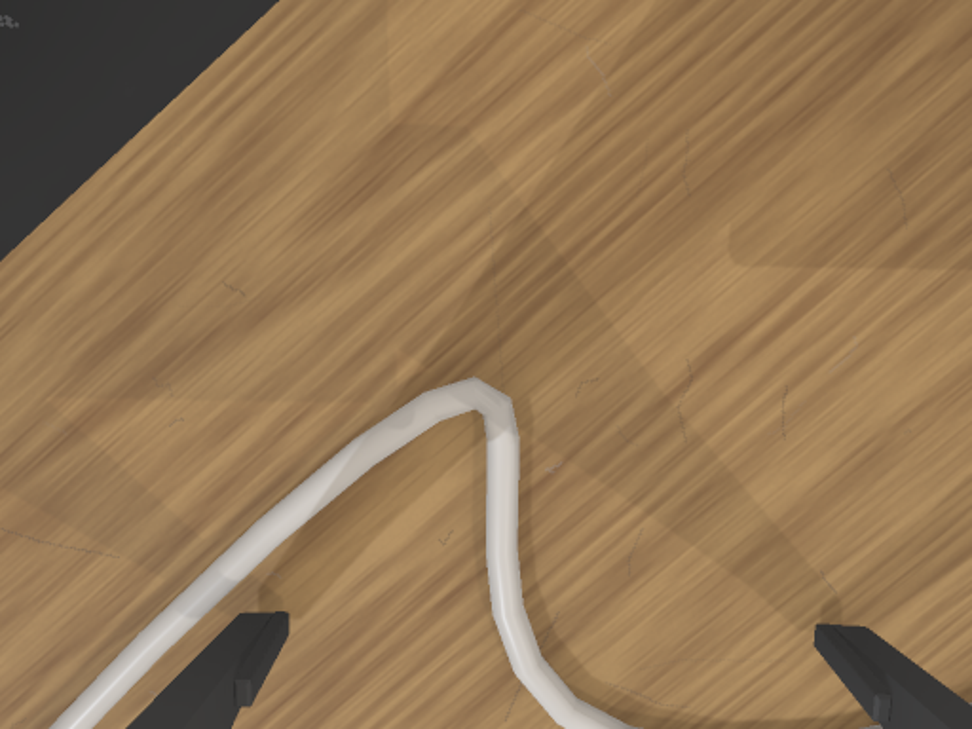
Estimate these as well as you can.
By how much, and which way, is point (859, 8) off to the side of the gripper?
Answer: 46 millimeters to the right.
Give the end-effector-frame move to point (223, 21), all three parts.
Answer: 51 millimeters to the left, 95 millimeters up, 7 millimeters forward.
Based on this wrist cam shot, is point (88, 33) left of where the TCP is now?
Answer: Yes.
Would the hand remain short of point (88, 33) following a 20 millimeters forward move along its axis?
Answer: No.
From the camera's perspective on the wrist, up or down to point at point (88, 33)?
Answer: Up.
i need the depth for point (859, 8)
Answer: 118 millimeters.
